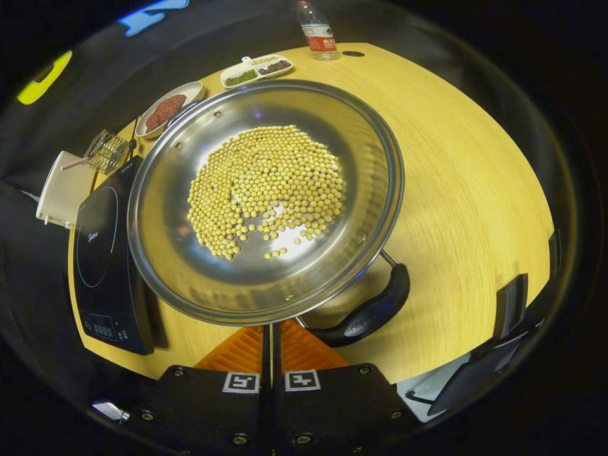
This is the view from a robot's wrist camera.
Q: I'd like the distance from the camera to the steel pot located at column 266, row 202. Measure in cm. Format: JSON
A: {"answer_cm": 18.9}
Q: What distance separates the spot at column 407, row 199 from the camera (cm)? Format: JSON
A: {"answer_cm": 18.9}
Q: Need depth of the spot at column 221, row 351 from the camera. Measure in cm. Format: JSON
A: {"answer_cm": 8.3}
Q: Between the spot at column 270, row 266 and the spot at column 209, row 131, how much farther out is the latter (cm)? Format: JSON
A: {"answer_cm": 3.3}
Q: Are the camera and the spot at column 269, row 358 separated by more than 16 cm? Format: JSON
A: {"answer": false}
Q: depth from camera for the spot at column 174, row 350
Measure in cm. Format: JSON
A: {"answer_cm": 17.7}
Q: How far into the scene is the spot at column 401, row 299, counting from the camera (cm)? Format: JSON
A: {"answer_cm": 13.0}
